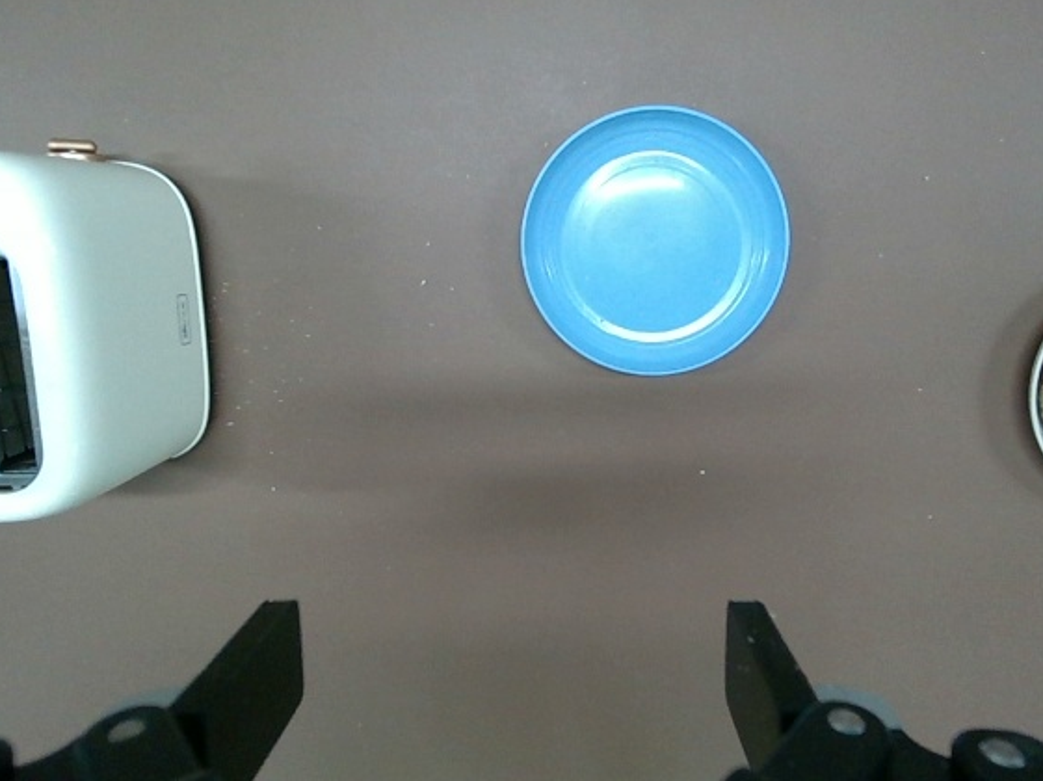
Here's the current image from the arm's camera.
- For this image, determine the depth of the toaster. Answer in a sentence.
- I'd say 42.3 centimeters.
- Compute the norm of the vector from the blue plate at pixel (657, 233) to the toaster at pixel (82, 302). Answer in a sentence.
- My estimate is 38.1 centimeters.
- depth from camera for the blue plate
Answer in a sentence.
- The blue plate sits about 54.6 centimeters away.
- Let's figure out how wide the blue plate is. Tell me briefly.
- Somewhere near 19.9 centimeters.
